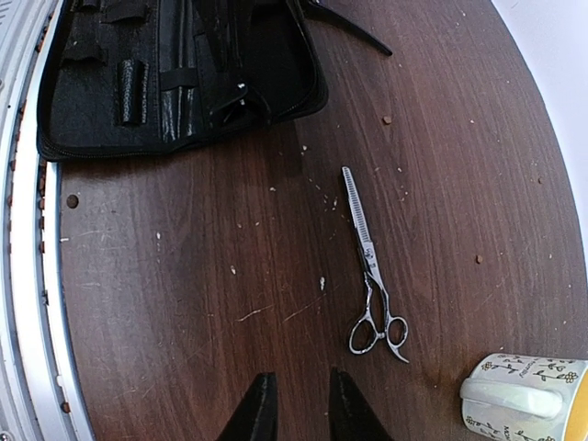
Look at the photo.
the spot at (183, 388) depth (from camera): 17.5 cm
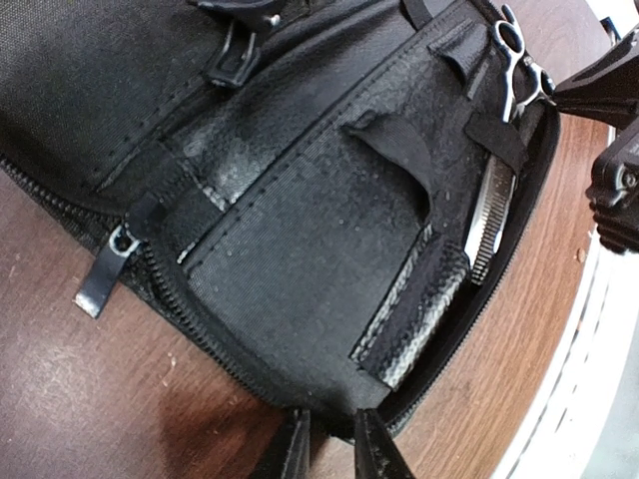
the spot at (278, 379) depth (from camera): 9.1 cm
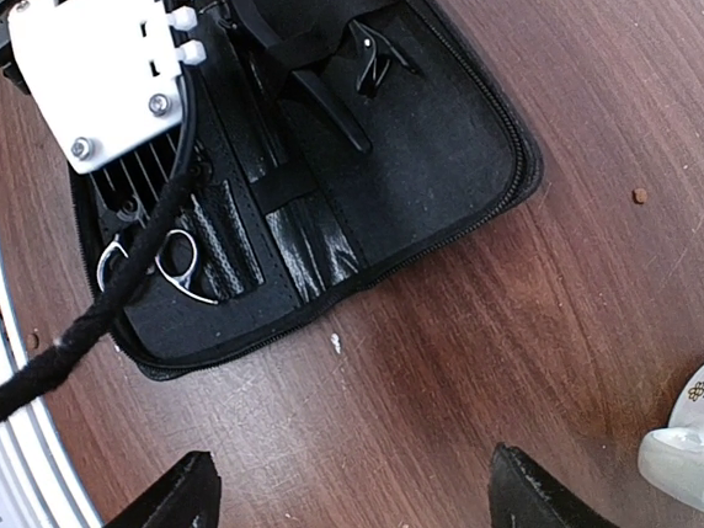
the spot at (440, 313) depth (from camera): 18.9 cm
